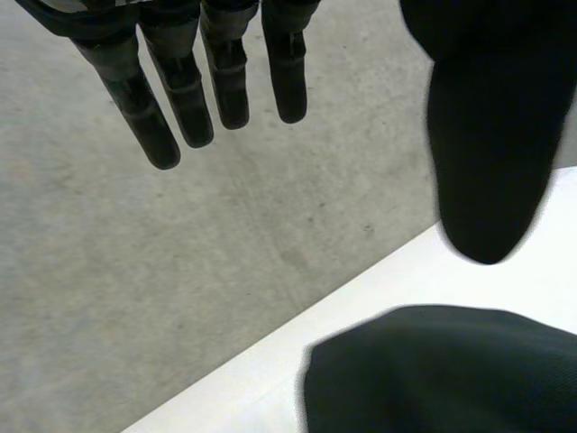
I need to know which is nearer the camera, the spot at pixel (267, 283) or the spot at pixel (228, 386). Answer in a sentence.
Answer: Measured from the camera, the closer of the spot at pixel (267, 283) and the spot at pixel (228, 386) is the spot at pixel (228, 386).
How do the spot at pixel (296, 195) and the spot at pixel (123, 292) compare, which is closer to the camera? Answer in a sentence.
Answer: Of the spot at pixel (296, 195) and the spot at pixel (123, 292), the one in front from the camera's view is the spot at pixel (123, 292).
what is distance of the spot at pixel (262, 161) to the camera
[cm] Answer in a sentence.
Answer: The picture puts the spot at pixel (262, 161) at a depth of 67.8 cm.
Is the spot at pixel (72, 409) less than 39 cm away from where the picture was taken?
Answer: No.
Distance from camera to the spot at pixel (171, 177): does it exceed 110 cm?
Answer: No.
